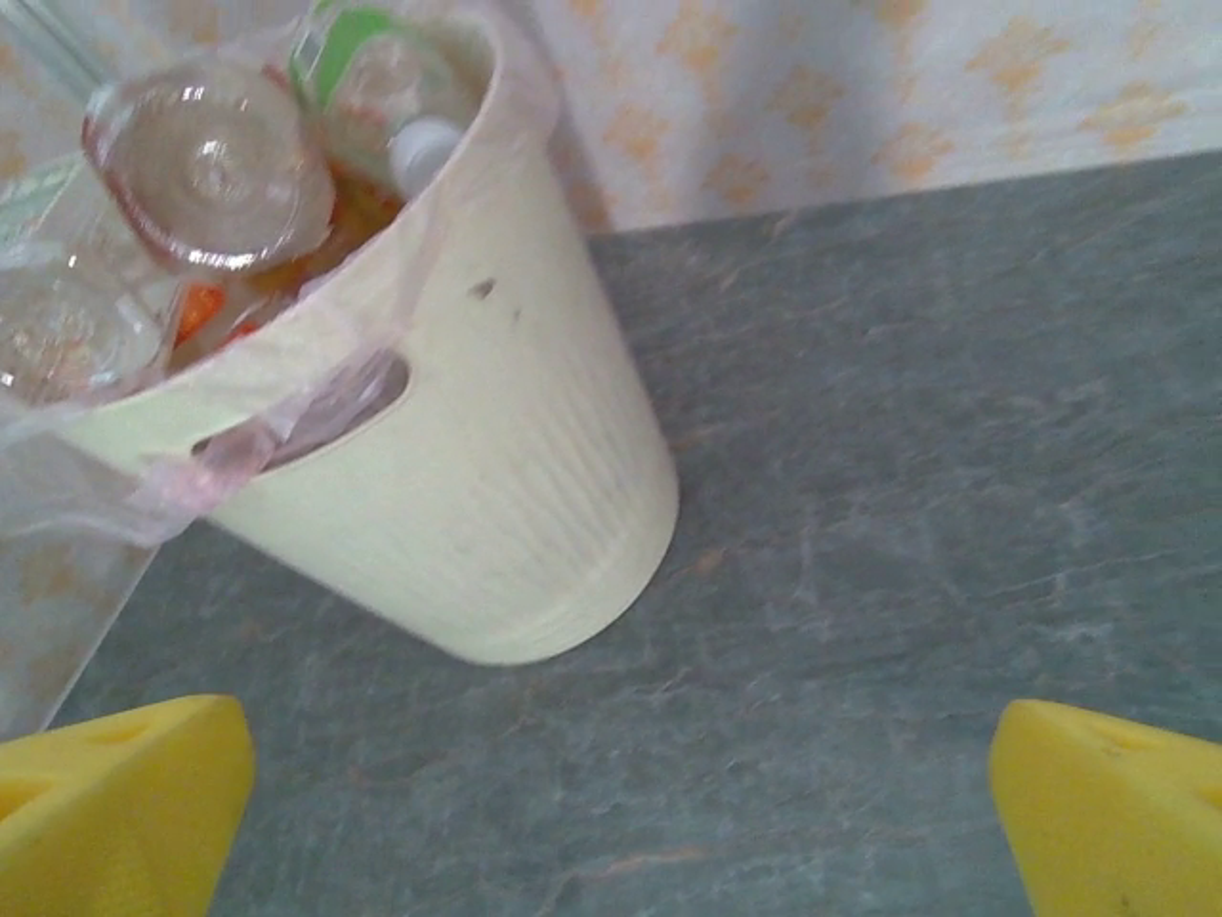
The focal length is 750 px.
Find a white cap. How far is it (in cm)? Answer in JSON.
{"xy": [422, 148], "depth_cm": 27.1}
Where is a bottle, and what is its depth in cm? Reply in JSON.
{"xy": [384, 90], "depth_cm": 28.8}
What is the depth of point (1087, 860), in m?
0.076
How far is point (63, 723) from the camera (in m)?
0.612
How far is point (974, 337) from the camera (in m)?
0.501
